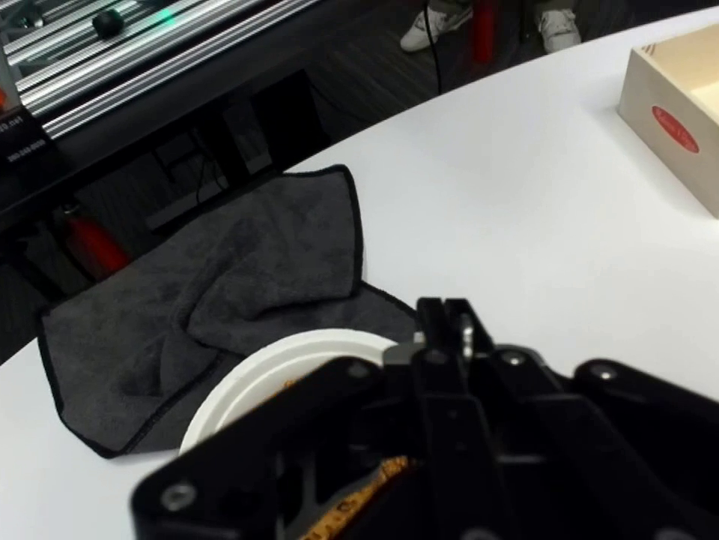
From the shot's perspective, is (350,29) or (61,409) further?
(350,29)

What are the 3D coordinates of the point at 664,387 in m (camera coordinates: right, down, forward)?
(0.064, 0.025, 0.118)

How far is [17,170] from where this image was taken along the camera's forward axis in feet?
1.42

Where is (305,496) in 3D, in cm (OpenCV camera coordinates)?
(-1.0, 4.2, 10.2)

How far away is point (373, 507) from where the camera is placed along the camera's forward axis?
0.09 meters

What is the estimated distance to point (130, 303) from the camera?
1.443 ft

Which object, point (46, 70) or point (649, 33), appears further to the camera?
point (649, 33)

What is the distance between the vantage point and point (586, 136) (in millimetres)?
461

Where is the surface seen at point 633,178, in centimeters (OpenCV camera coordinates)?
(20.7, -6.9, 42.5)

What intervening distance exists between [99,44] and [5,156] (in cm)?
13.1

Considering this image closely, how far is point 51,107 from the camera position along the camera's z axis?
44.3 centimetres

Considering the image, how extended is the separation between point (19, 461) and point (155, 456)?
10.7 centimetres

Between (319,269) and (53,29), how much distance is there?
1.183ft

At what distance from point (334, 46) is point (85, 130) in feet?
0.73

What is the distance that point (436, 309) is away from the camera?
158 millimetres

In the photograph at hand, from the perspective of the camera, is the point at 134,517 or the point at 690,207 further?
the point at 690,207

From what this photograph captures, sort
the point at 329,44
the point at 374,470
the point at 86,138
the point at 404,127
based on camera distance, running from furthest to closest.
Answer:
the point at 404,127 > the point at 329,44 > the point at 86,138 > the point at 374,470

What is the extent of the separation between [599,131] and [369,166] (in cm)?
19.2

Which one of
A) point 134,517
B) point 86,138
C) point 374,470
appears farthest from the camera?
point 86,138

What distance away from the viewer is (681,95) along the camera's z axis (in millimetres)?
387

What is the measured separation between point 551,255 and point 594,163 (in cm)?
9.8

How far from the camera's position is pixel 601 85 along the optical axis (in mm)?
495

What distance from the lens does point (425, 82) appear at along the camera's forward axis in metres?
1.82
